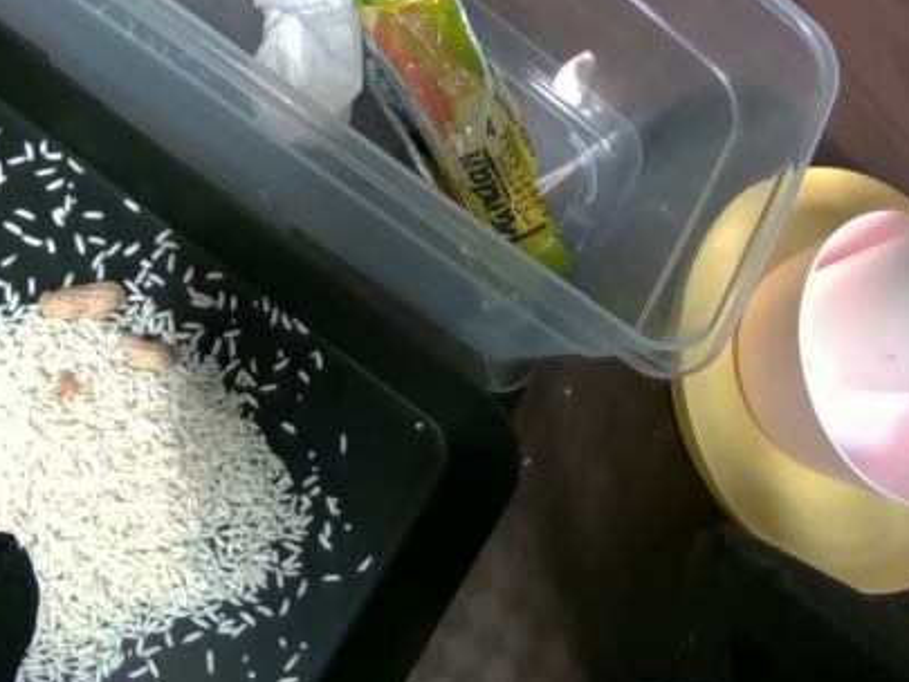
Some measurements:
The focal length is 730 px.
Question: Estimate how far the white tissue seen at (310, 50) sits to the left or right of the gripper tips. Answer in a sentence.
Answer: To be in line with the white tissue seen at (310, 50), the fingertips should slide 1.4 cm left.

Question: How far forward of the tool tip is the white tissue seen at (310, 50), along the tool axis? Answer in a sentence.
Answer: Depth-wise, along the approach, the white tissue seen at (310, 50) lies in front of the fingers by 19.6 cm.

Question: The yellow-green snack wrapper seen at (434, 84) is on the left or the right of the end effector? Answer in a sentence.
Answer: For alignment with the yellow-green snack wrapper seen at (434, 84), the direction of travel is right.

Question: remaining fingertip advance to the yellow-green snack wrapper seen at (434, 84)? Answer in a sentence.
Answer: Depth-wise, along the approach, the yellow-green snack wrapper seen at (434, 84) lies in front of the fingers by 21.7 cm.

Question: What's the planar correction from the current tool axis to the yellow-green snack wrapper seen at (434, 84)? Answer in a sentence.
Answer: In gripper coordinates, pointing the fingers straight at the yellow-green snack wrapper seen at (434, 84) calls for a shift of 3.2 cm right and 2.8 cm up.

